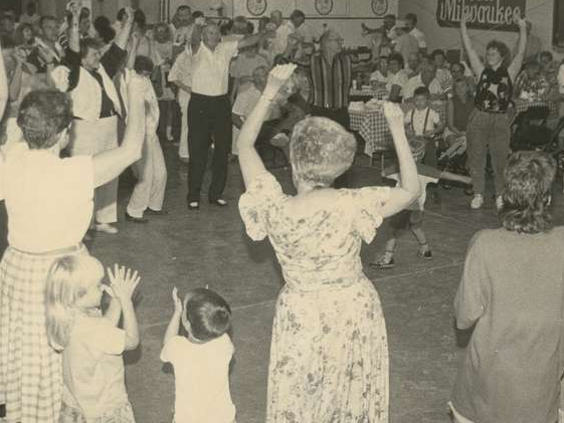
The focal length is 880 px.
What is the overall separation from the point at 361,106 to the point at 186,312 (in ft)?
22.9

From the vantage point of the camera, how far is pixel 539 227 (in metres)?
2.97

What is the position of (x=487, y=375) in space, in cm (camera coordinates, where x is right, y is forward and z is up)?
(72, 305, -58)

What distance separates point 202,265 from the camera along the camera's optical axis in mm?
6897

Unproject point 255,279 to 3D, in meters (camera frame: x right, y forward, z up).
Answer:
(-0.19, 6.58, -0.51)

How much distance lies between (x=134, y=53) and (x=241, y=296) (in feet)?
6.30

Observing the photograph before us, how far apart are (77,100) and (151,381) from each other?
297 cm

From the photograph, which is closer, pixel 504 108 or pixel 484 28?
pixel 504 108

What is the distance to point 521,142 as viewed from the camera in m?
9.88

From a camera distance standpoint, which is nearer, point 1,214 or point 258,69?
point 1,214

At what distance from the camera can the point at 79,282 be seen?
3.26 m

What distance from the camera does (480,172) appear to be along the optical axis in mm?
8770

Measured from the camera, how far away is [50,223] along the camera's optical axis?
3557 millimetres

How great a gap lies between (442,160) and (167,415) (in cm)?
590

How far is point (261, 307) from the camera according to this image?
19.6 ft

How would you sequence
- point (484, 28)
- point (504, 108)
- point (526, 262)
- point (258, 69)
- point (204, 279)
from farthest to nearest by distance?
point (484, 28) → point (258, 69) → point (504, 108) → point (204, 279) → point (526, 262)

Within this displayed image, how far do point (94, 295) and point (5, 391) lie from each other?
0.89 meters

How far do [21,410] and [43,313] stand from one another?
0.45 metres

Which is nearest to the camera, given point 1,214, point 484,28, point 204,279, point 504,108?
point 1,214

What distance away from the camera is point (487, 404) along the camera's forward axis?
3.07m

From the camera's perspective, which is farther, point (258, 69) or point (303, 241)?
point (258, 69)

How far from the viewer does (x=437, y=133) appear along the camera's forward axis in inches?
358

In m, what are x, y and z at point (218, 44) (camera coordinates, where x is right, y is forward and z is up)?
(-0.59, 8.31, 1.58)
